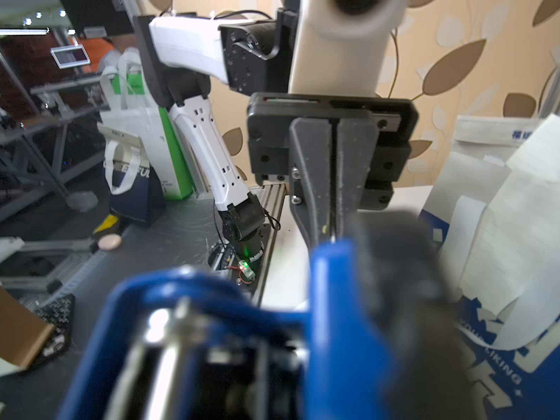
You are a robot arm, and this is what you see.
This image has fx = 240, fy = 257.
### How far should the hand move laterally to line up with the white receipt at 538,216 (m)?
Right 0.240m.

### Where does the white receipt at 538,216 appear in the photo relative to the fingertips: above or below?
Above.

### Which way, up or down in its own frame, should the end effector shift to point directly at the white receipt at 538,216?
Down.

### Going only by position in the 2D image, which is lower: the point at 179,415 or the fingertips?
The point at 179,415.

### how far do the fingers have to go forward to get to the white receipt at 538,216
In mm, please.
Approximately 137mm.

